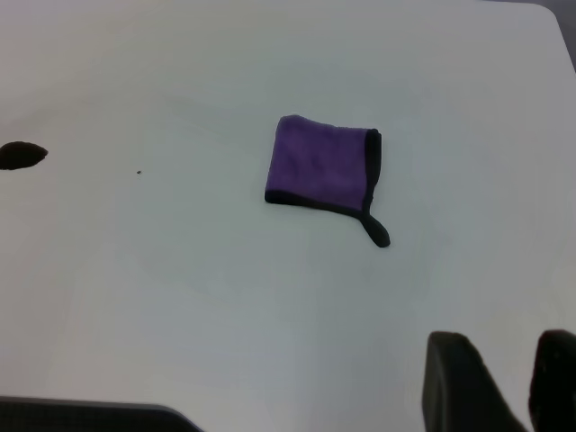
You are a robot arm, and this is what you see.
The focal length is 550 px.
**Question:** Which is nearest the camera out of the spot at pixel (354, 135) and the spot at pixel (134, 389)?
**Answer:** The spot at pixel (134, 389)

**Question:** What depth would a depth sensor at the camera report for the spot at pixel (76, 118) (cm)? Round it.
**Answer:** About 63 centimeters

**Question:** Is the camera closer to the spot at pixel (244, 104) than to the spot at pixel (572, 240)? (Y/N)
**Answer:** N

